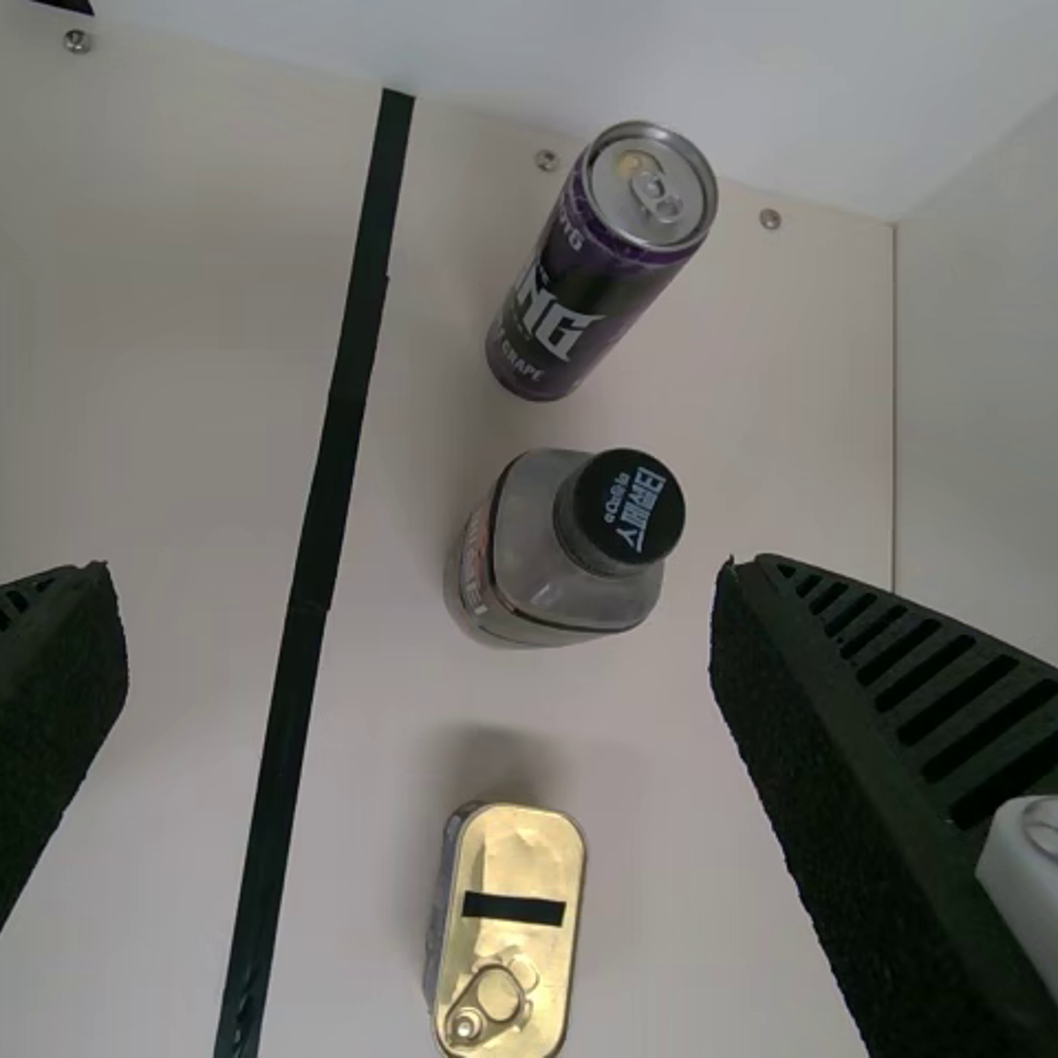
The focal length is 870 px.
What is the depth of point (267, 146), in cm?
45.7
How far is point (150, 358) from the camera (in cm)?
41.8
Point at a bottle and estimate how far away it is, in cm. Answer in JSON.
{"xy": [558, 560], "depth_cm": 29.4}
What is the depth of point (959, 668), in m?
0.080
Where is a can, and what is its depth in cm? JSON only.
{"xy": [638, 203], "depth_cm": 31.8}
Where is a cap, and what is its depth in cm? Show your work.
Pixel: (622, 505)
Edges: (557, 531), (679, 491)
Size in pixels = sqrt((679 - 557)^2 + (531 - 491)^2) = 128 px
True size ≈ 4.1 cm
Distance = focal length * true size / size in pixels = 870 * 4.1 / 128 = 27.9 cm
